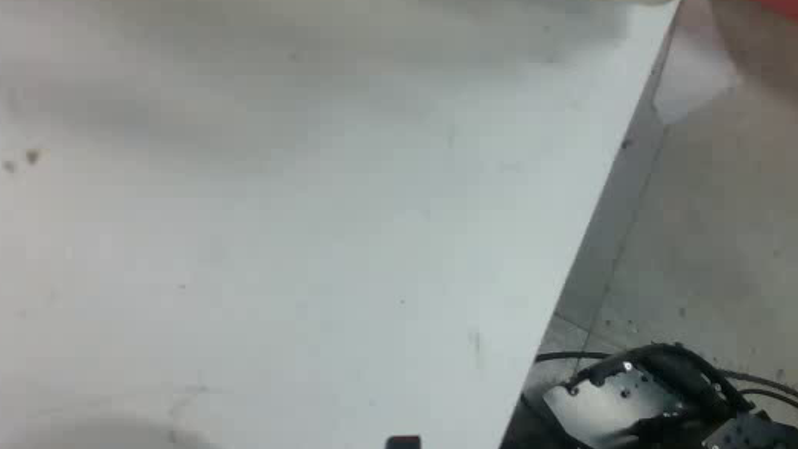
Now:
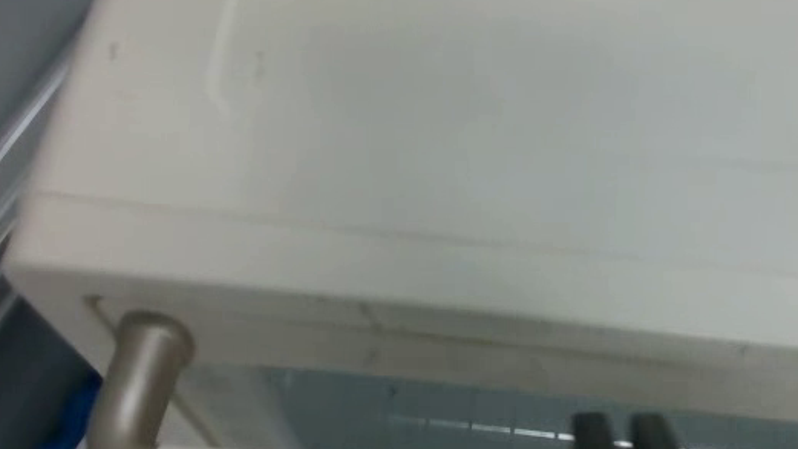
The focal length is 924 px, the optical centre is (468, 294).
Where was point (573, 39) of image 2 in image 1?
out of view
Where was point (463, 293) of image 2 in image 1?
out of view
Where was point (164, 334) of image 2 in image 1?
out of view
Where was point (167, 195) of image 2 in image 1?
out of view
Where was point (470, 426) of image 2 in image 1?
out of view
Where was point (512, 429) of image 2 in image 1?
out of view
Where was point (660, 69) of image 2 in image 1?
out of view
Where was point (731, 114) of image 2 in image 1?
out of view
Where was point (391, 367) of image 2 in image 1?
out of view
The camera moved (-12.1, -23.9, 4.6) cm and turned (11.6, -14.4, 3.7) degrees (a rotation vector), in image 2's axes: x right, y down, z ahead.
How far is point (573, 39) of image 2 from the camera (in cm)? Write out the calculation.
Match in image 1: out of view, so can't triangulate
Estimated depth ≈ 27.4 cm
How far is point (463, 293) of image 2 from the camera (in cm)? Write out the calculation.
Match in image 1: out of view, so can't triangulate
Estimated depth ≈ 24.0 cm
